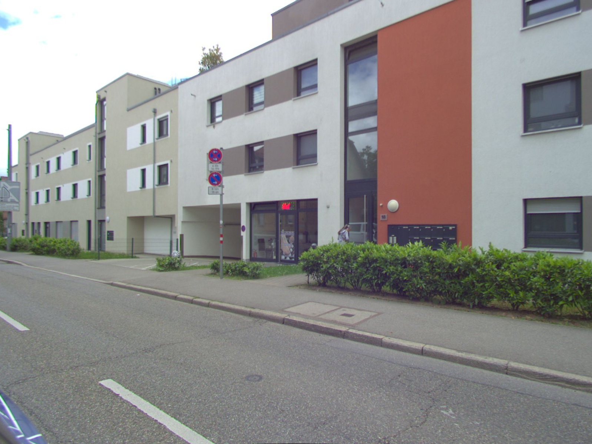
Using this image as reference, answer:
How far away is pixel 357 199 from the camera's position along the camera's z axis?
48.0ft

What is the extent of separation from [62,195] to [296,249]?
2906cm

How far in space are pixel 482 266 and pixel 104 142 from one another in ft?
100.0

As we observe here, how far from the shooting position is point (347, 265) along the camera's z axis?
8217 mm

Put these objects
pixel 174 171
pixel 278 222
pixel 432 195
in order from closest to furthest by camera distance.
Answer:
pixel 432 195 < pixel 278 222 < pixel 174 171

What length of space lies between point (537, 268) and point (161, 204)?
20.5m

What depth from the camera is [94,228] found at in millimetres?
29003

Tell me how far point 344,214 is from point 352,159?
2201mm

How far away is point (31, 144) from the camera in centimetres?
4201

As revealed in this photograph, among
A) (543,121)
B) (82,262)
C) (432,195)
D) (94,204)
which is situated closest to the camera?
(543,121)

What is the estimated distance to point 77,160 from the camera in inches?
1262

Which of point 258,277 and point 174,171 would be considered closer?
point 258,277

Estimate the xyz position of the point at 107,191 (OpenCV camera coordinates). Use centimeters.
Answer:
(-1419, -221, 2779)

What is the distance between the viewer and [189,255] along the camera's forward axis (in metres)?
21.2

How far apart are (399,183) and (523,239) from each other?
3970 mm

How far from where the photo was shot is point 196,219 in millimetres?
21489

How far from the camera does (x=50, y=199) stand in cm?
3682

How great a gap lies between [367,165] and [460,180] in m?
4.95

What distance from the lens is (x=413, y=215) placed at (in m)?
11.9

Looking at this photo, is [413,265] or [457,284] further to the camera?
[413,265]

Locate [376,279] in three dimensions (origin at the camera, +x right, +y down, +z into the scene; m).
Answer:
(1.74, 1.19, 7.92)

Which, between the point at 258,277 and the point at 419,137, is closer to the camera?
the point at 258,277

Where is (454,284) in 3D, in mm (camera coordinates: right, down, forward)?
(2857, 1089, 6643)
